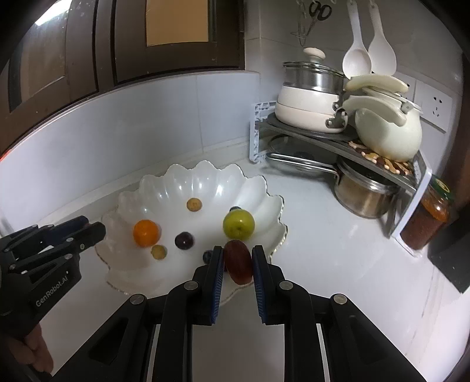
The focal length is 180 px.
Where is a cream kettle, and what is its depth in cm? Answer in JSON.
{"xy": [374, 117], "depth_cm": 22.0}
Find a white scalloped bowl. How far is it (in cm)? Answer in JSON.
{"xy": [160, 198], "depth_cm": 32.5}
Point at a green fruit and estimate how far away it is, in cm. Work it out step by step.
Pixel: (238, 222)
Opposite edges: (223, 222), (254, 226)
Size in the image = √((254 − 223)² + (226 − 222)²) = 31 px
Actual size ≈ 4.6 cm
Depth = focal length × actual size ÷ size in the image = 180 × 4.6 ÷ 31 = 26.7 cm
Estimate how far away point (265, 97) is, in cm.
45.1
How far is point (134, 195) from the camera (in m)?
0.296
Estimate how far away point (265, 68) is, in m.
0.395
